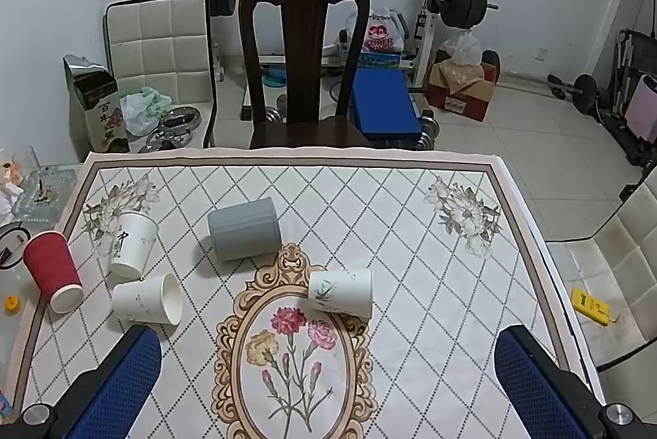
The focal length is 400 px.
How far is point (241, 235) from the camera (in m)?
0.564
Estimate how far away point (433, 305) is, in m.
0.584
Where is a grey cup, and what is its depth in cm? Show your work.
Position in the image: (242, 231)
Edges: (211, 237), (278, 223)
Size in the image = sqrt((278 - 211)^2 + (237 - 223)^2) = 68 px
Actual size: about 9.9 cm
Depth = focal length * actual size / size in the image = 400 * 9.9 / 68 = 58.2 cm
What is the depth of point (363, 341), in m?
0.538
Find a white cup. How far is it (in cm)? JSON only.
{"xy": [156, 298], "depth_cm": 48.3}
